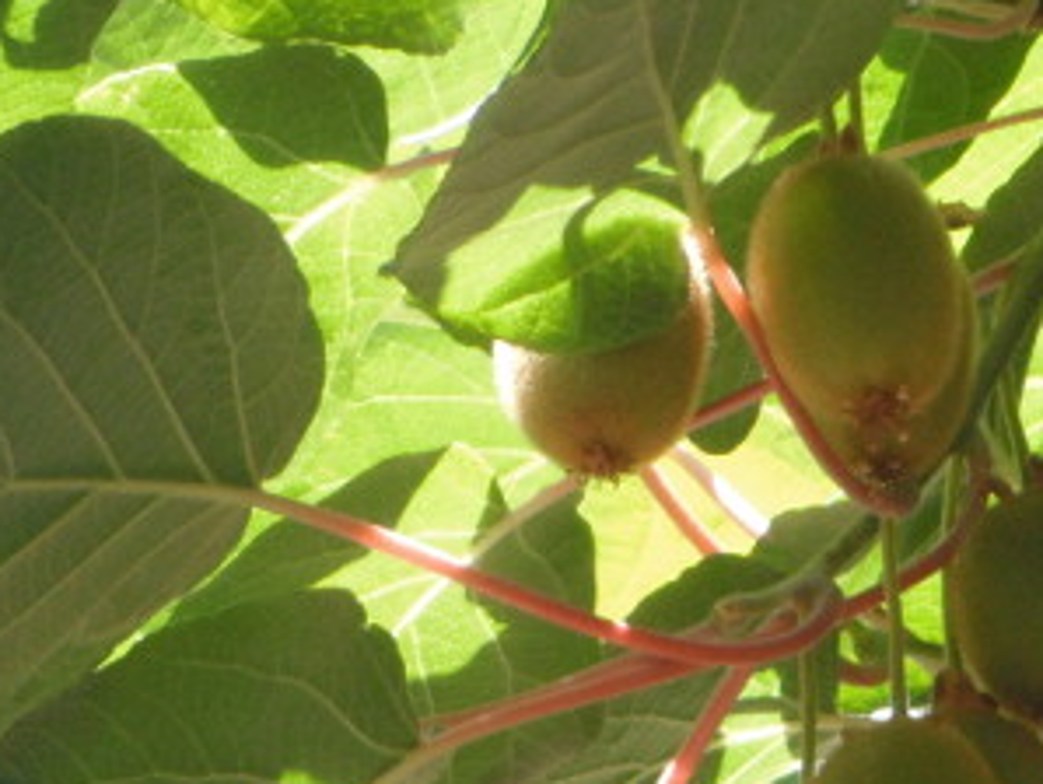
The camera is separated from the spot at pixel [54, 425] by 89 cm.
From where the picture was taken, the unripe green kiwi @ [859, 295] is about 82 cm away.
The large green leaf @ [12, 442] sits 89 cm from the camera.
